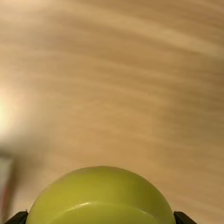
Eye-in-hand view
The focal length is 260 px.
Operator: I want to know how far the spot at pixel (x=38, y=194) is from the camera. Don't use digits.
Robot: two hundred sixty millimetres
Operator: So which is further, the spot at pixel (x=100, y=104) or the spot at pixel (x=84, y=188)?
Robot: the spot at pixel (x=100, y=104)
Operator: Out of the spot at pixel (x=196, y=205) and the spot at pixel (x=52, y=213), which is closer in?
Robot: the spot at pixel (x=52, y=213)
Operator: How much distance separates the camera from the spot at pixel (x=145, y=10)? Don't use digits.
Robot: two hundred fifty millimetres
